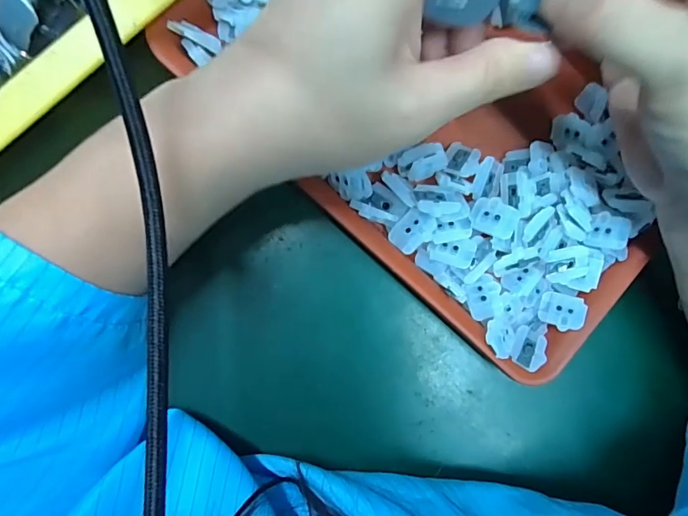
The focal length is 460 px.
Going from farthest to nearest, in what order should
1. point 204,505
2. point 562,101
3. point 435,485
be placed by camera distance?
point 562,101 > point 435,485 > point 204,505

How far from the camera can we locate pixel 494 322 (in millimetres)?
204

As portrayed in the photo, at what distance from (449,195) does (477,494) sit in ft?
0.464

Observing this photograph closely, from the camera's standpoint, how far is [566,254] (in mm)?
208

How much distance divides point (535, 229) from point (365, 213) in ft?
0.261

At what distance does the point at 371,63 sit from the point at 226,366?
15.3 cm

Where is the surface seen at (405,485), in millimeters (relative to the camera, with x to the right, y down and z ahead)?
(29, 102, 199)

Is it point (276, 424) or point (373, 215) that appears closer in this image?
point (373, 215)

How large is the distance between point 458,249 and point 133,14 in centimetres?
15.9

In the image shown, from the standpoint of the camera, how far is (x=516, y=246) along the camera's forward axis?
20.7 centimetres

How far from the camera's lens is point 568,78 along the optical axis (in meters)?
0.223

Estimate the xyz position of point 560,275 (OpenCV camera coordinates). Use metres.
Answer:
(0.106, 0.009, 0.210)

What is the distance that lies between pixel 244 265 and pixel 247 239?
0.041ft

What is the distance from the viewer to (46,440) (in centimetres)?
19.2

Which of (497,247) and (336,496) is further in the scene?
(497,247)

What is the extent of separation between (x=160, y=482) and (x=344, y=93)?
4.74 inches

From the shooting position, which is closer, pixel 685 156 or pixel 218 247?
pixel 685 156

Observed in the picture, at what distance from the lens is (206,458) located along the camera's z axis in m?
0.186

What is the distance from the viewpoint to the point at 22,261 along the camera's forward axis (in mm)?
158

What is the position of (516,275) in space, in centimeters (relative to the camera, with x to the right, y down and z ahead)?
(8.6, 0.9, 21.6)

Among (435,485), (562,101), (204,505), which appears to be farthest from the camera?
(562,101)

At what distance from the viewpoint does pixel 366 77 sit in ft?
0.452

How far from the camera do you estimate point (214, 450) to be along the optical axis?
0.622 ft
